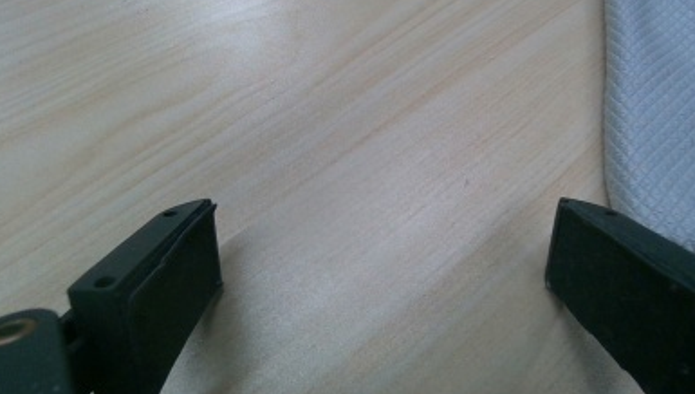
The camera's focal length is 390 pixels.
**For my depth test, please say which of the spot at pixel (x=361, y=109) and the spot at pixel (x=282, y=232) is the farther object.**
spot at pixel (x=361, y=109)

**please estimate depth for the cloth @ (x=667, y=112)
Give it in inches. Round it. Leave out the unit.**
5

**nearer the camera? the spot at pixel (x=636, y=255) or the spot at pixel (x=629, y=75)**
spot at pixel (x=636, y=255)

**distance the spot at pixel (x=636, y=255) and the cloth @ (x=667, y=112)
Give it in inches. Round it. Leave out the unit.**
3

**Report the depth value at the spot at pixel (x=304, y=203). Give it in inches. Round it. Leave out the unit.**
5

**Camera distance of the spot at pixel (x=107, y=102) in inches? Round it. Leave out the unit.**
5

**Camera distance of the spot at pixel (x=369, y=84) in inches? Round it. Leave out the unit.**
5

